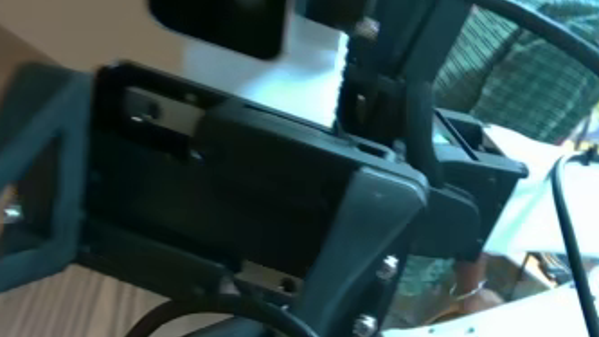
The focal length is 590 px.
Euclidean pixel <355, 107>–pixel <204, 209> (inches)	3.7
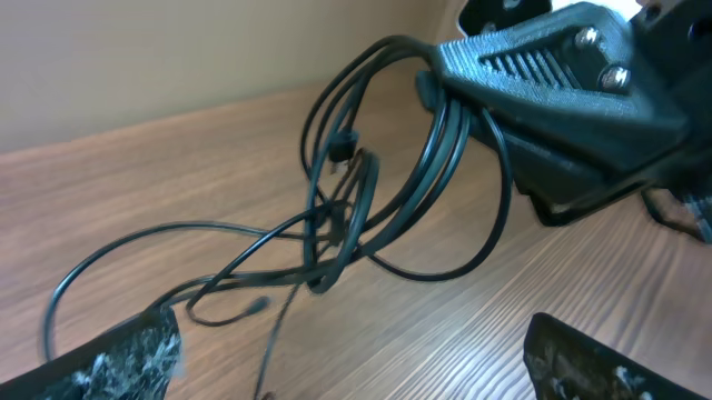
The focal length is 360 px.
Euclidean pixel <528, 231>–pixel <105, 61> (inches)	24.9
